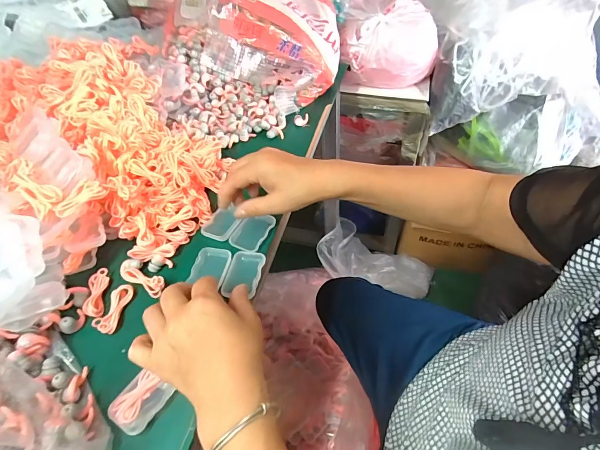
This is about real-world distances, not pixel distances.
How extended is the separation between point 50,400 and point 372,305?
41.2 centimetres

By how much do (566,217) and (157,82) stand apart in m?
0.524

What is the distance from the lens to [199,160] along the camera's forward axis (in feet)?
1.462

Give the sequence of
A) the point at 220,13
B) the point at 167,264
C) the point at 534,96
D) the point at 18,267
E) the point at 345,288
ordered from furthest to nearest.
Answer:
1. the point at 534,96
2. the point at 345,288
3. the point at 220,13
4. the point at 167,264
5. the point at 18,267

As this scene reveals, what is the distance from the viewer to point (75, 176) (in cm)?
39.4

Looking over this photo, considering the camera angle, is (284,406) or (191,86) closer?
(191,86)

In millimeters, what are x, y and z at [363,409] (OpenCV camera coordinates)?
(124, 357, 653)

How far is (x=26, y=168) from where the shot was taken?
14.92 inches

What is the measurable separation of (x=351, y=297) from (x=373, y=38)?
496mm

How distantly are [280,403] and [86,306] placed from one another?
17.77 inches

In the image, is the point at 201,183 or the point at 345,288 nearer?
the point at 201,183

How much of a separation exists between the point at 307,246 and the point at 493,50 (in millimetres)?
741

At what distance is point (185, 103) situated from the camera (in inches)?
21.69

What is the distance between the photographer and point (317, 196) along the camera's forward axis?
1.178 feet

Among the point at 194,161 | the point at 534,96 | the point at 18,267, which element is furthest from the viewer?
the point at 534,96

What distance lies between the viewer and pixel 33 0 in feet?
2.268

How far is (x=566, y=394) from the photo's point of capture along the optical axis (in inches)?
7.99

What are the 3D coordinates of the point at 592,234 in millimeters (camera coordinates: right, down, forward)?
(221, 7, 234)

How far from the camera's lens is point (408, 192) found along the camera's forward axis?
14.40 inches

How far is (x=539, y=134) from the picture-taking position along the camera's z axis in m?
0.755

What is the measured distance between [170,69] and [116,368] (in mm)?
422

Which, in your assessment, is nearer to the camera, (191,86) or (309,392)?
(191,86)

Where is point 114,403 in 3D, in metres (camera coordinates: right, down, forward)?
(-0.151, 0.148, 0.302)
